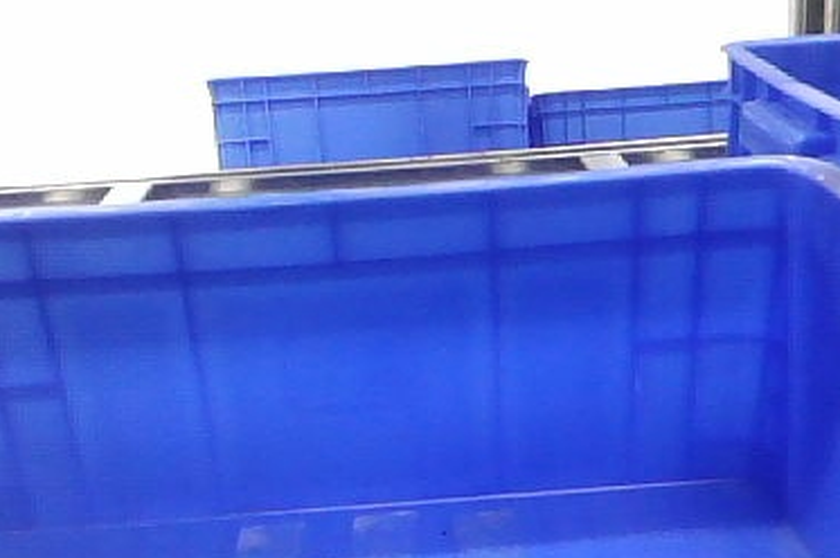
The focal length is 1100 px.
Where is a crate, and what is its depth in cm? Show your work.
Pixel: (424, 109)
Opposite edges: (215, 125), (525, 103)
Size in pixels = sqrt((525 - 215)**2 + (125 - 103)**2) = 311 px
Actual size ~ 39.3 cm
Distance = focal length * actual size / size in pixels = 1100 * 39.3 / 311 = 139.0 cm
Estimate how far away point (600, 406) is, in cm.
52.2
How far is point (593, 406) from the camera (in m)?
0.522
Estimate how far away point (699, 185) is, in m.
0.478
